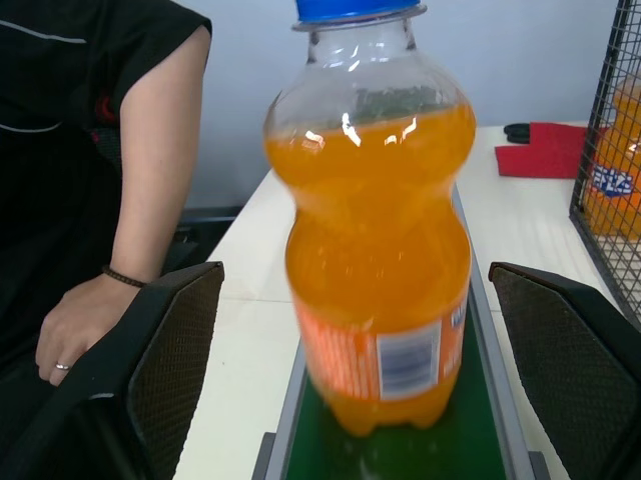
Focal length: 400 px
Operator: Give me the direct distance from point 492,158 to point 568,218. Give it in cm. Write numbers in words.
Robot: fifteen centimetres
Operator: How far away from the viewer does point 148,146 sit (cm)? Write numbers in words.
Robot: forty-one centimetres
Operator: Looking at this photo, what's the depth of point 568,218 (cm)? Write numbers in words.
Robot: thirty-eight centimetres
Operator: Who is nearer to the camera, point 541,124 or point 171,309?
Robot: point 171,309
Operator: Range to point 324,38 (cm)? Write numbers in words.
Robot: ten centimetres
